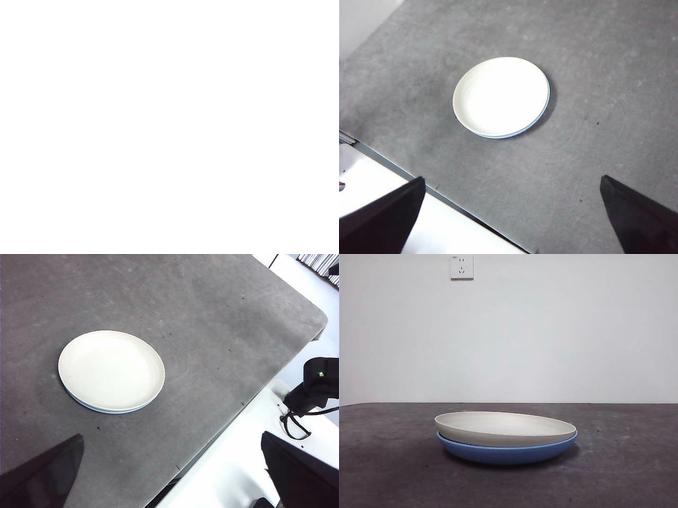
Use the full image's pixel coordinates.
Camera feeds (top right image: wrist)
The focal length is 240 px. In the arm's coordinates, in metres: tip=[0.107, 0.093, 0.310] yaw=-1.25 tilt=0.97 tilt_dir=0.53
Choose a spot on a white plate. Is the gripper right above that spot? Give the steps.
White plate: pixel (500, 97)
Where the gripper would land: (567, 246)
Gap right in the picture: about -0.107 m
Gap up in the picture: about 0.293 m
Picture right, in the arm's axes = (cos(yaw), sin(yaw)) = (cos(-1.25), sin(-1.25)) = (0.315, -0.949)
Picture up, in the arm's axes = (-sin(yaw), cos(yaw)) = (0.949, 0.315)
Move = gap right * picture right + gap up * picture up = -0.107 * (0.315, -0.949) + 0.293 * (0.949, 0.315) = (0.244, 0.194) m
New position = tip + move = (0.107, 0.093) + (0.244, 0.194) = (0.351, 0.287) m
Length of the move = sqrt(0.244^2 + 0.194^2) = 0.312 m
Lined up (within 0.02 m)? 0.312 >= 0.02, so no
